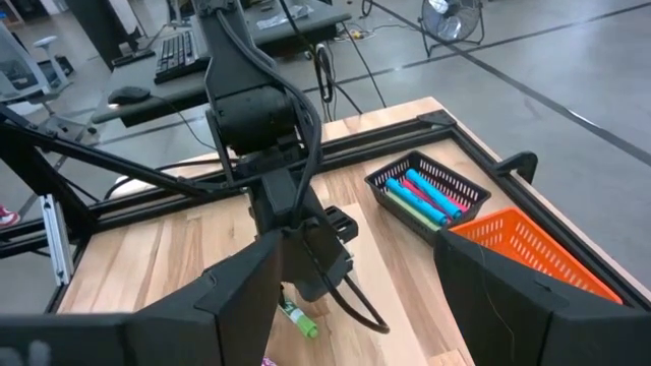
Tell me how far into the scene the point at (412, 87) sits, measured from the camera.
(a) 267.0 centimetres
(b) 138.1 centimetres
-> a
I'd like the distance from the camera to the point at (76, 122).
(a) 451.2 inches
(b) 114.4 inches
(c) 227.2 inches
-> b
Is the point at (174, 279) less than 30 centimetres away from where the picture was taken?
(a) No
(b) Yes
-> a
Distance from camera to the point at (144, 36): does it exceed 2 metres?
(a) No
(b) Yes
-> b
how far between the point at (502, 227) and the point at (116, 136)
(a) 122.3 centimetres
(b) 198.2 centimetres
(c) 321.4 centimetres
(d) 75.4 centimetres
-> c
